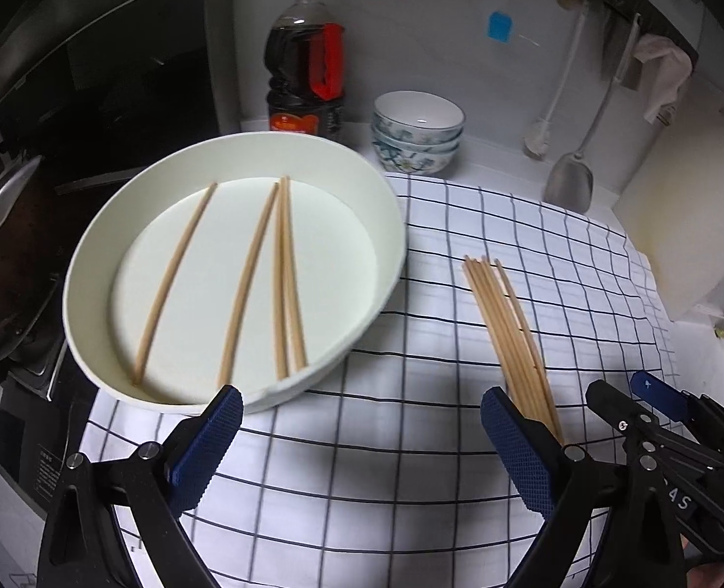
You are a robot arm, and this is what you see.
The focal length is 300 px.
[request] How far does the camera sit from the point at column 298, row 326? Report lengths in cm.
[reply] ~22.0 cm
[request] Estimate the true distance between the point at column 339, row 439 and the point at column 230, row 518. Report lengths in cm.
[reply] ~10.2 cm
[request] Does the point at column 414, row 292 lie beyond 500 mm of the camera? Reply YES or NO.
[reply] NO
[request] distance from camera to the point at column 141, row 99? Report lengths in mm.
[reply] ~272 mm
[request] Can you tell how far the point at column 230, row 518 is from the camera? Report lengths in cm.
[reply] ~15.0 cm
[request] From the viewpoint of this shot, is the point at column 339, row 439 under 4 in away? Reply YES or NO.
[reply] NO
